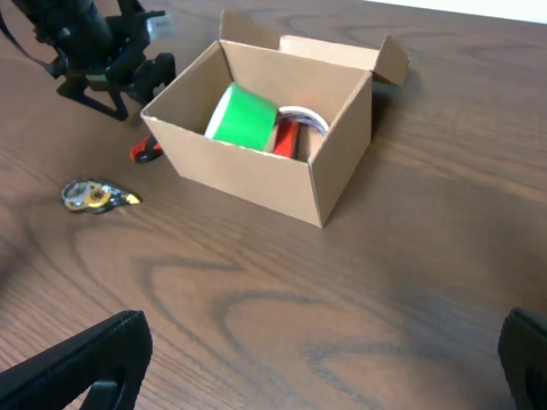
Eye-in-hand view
Q: Along the gripper's pointing direction, would the white tape roll at <299, 114> lie beyond a 100 mm advance? Reply YES or NO.
A: YES
Q: left or right to line up w/ the white tape roll at <299, 114>? Tell me briefly.
A: I'm going with left.
